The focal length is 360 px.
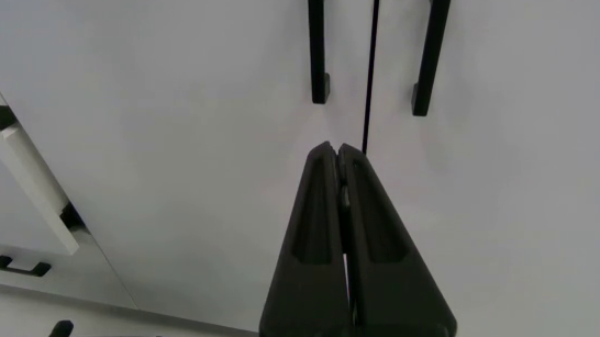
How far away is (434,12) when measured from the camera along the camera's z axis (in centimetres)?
22.4

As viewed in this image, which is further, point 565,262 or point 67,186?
point 67,186

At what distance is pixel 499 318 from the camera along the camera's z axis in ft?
1.474

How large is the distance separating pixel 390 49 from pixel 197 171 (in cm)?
24.0

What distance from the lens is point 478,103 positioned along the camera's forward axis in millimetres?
278

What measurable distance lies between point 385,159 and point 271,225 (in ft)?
0.538

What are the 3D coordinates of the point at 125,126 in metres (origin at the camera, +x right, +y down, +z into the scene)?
(-0.182, -0.043, 0.372)

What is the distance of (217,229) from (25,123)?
0.811 ft

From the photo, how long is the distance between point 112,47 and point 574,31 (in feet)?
1.191

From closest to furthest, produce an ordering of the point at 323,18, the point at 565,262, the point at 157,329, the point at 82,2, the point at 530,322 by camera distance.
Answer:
the point at 323,18 < the point at 82,2 < the point at 565,262 < the point at 530,322 < the point at 157,329

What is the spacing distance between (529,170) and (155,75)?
34.7 cm

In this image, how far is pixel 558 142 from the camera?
0.285 meters

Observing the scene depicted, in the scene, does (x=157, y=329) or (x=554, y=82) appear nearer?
(x=554, y=82)

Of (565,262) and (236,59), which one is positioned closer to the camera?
(236,59)

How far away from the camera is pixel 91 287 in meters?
0.648

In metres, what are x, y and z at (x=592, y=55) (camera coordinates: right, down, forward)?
(0.206, -0.080, 0.240)

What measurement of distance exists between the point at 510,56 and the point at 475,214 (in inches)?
6.46

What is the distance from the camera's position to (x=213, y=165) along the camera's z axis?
1.247 ft

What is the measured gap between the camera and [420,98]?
0.865 feet

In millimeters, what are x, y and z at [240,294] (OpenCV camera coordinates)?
(-92, 193, 540)

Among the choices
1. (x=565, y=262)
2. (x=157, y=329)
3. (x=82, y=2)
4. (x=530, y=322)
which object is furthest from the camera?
(x=157, y=329)

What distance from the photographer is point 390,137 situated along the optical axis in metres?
0.315

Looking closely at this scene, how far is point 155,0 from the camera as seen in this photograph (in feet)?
0.913
